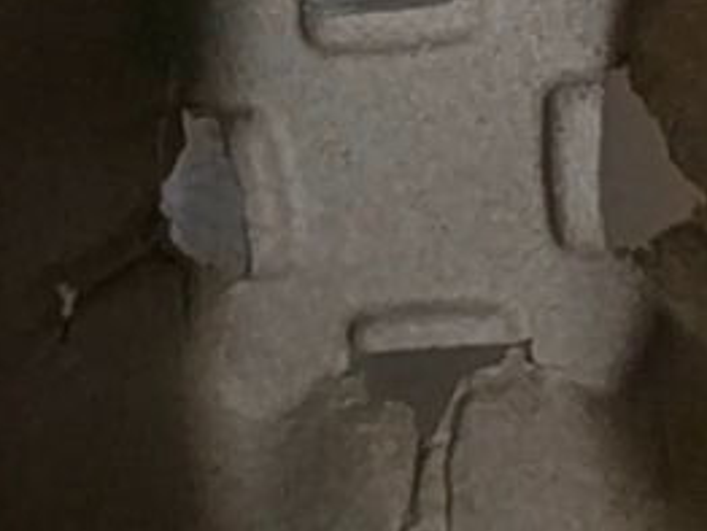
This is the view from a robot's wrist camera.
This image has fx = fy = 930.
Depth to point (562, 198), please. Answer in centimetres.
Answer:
10.3 centimetres
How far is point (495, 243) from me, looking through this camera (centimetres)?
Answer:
10.5 centimetres
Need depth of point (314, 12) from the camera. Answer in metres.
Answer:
0.099 metres
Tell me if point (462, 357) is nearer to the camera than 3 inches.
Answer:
no
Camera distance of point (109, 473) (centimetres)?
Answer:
10.2 centimetres
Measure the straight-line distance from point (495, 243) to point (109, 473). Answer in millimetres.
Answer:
52 millimetres
